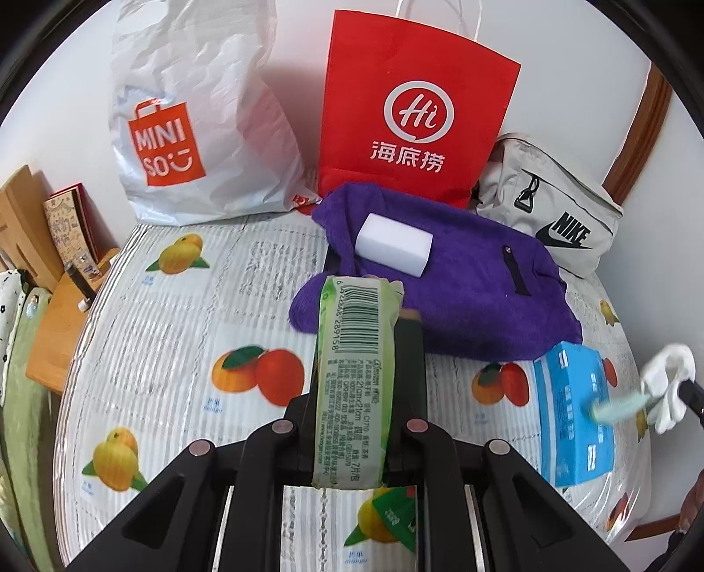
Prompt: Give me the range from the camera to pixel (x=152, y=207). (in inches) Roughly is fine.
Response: 11 in.

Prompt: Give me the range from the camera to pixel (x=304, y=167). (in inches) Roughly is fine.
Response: 14 in.

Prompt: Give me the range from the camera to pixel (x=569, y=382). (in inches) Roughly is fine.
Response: 8 in.

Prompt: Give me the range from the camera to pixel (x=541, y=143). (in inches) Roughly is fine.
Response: 11 in.

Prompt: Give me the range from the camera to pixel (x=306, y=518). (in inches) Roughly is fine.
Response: 6 in.

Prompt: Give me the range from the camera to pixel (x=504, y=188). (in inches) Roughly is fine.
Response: 14 in.

